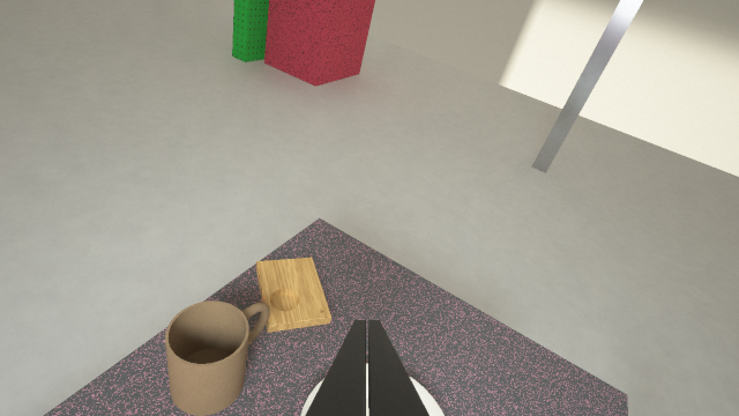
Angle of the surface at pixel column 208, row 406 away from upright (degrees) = 0
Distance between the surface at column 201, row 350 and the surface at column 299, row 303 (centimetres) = 12.3
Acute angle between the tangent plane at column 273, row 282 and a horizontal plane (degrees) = 0
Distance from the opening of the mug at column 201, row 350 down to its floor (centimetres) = 7.5
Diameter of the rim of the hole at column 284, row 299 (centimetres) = 3.6
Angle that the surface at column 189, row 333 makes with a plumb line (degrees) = 0
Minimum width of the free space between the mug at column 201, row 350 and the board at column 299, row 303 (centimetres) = 1.8
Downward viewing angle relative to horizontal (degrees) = 34
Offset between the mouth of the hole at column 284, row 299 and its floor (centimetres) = 1.2
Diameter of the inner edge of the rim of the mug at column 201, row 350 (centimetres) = 6.6
